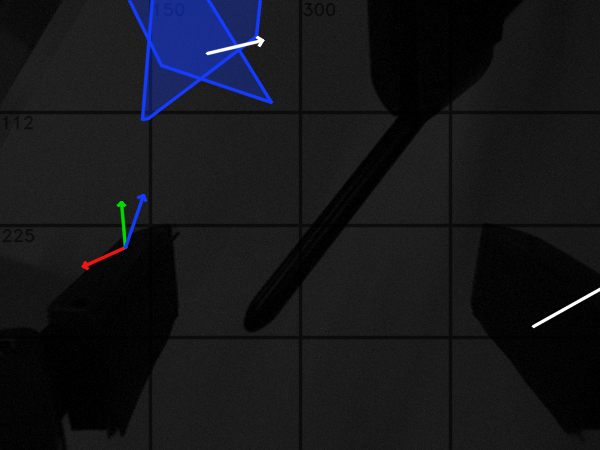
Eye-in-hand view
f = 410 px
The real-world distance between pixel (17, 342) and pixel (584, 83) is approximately 235 mm.
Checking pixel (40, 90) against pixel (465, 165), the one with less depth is pixel (465, 165).
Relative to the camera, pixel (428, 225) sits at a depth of 194 mm.
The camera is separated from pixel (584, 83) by 193 mm.
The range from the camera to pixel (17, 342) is 62 mm.
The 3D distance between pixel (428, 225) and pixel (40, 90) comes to 379 mm.
